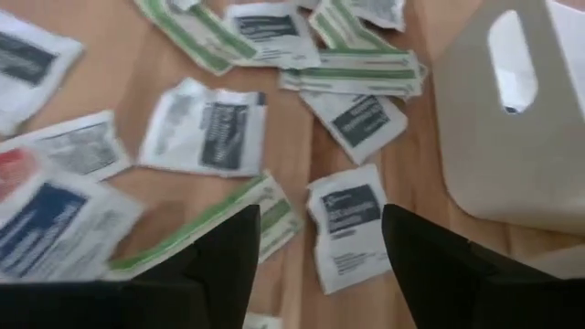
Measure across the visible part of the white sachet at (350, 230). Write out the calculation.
Real size ≈ 5.6 cm
Opposite edges: (342, 172), (358, 281)
Apparent size = √((358 − 342)² + (281 − 172)²) = 110 px
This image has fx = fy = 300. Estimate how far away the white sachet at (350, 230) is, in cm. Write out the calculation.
Distance from the camera = focal length × real size ÷ apparent size = 300 × 5.6 ÷ 110 = 15.3 cm
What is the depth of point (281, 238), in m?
0.140
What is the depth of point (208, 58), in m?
0.160
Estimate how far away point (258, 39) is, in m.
0.177
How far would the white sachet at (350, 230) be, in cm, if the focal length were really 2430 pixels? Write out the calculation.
Distance from the camera = focal length × real size ÷ apparent size = 2430 × 5.6 ÷ 110 = 123.7 cm
